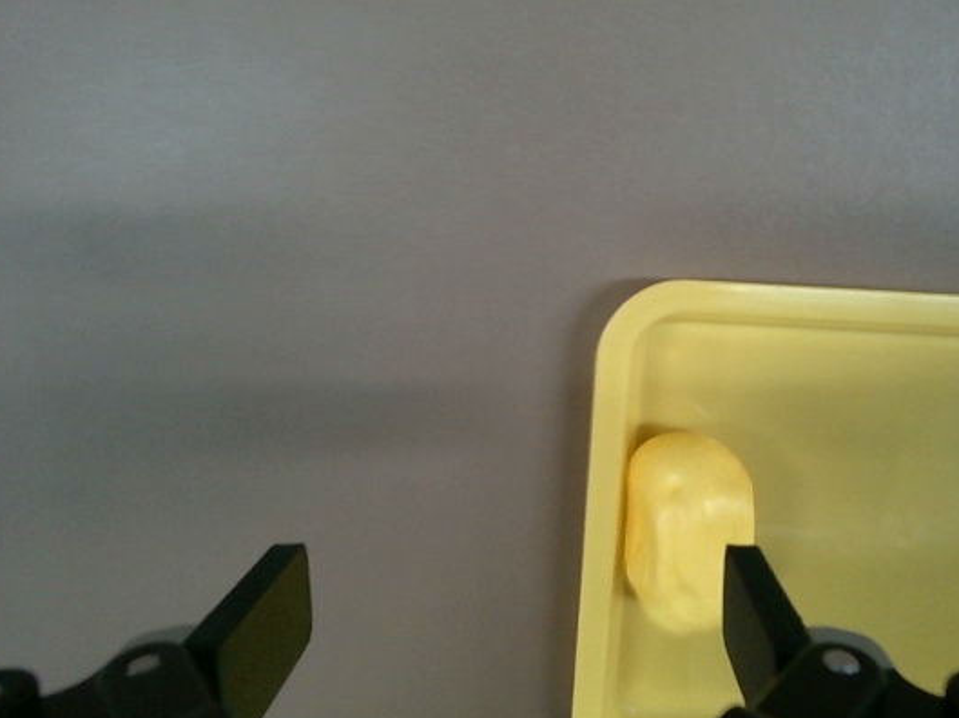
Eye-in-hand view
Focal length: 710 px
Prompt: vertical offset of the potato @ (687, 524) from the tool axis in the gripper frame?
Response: Down 36 mm

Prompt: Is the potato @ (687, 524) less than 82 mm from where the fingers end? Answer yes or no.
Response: No

